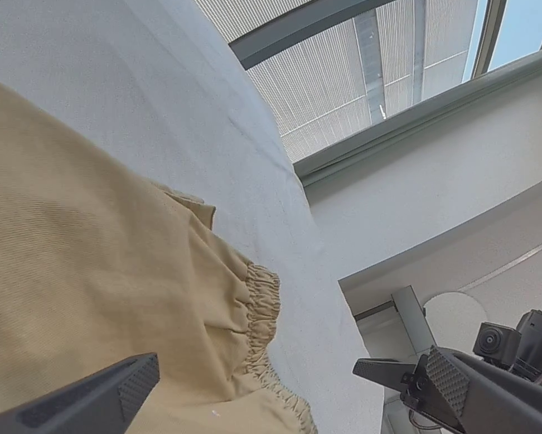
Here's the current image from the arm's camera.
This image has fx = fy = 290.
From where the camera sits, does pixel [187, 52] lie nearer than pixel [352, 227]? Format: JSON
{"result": true}
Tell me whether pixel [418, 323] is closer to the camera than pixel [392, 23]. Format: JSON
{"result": false}
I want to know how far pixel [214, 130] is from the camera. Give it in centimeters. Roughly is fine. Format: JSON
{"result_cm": 46}
